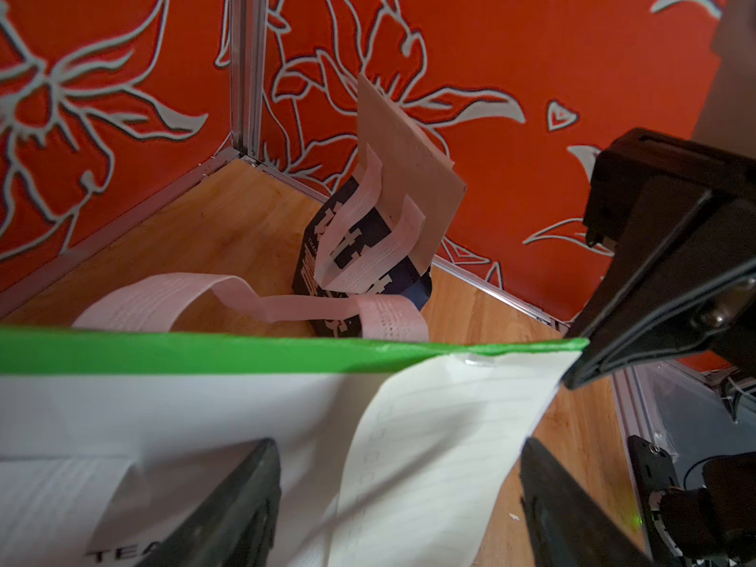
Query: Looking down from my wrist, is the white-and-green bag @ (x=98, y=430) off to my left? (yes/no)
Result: yes
